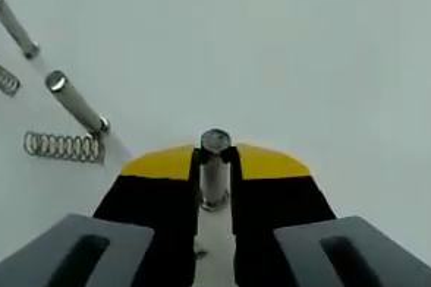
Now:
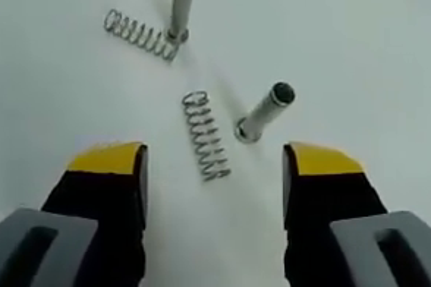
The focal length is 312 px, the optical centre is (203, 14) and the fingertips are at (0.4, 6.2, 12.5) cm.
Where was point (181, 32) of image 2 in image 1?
[98, 127]
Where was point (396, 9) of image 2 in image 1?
out of view
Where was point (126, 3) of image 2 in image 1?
[42, 115]
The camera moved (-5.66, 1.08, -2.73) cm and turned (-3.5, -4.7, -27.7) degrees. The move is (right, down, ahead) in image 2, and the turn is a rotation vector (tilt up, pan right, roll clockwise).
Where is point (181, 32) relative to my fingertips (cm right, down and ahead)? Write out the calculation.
Same point in image 1: (98, 127)
Lens distortion: too large to triangulate
Depth ≈ 20.4 cm
Right of the camera = (x - centre x) * depth / focal length = (181 - 203) * 20.4 / 312 = -1.4 cm
Down from the camera = (y - centre y) * depth / focal length = (32 - 14) * 20.4 / 312 = 1.2 cm
From the fingertips = (right, down, depth) - fingertips = (-1.4, 1.2, 20.4) - (0.4, 6.2, 12.5) = (-1.8, -5.0, 7.9) cm
If I closed now, would that point be between the fingertips? no
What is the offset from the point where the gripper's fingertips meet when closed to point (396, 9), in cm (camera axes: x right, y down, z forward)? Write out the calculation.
Same point in image 1: out of view, so can't triangulate
Depth ≈ 28.4 cm
Right of the camera ≈ 20.3 cm
Down from the camera ≈ -0.6 cm
From the fingertips = (right, down, depth) - fingertips = (20.3, -0.6, 28.4) - (0.4, 6.2, 12.5) = (19.9, -6.8, 15.9) cm
If I closed now, would that point be between the fingertips? no
